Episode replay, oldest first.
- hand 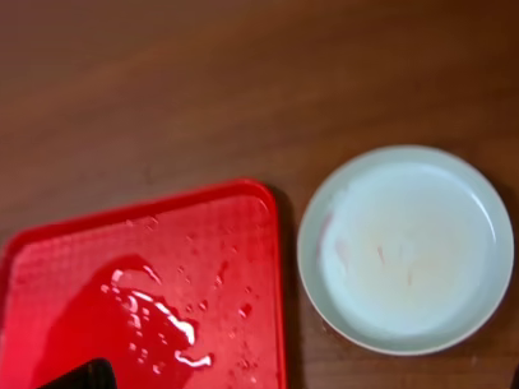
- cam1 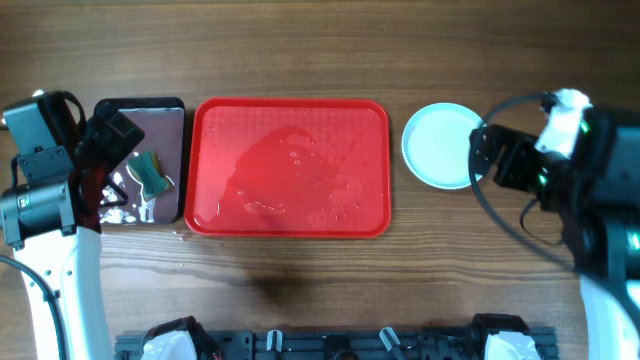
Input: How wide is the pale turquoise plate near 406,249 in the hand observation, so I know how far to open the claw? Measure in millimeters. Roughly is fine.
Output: 187 millimeters, roughly.
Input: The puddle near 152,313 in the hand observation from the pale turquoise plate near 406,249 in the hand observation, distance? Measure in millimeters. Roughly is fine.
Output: ~279 millimeters
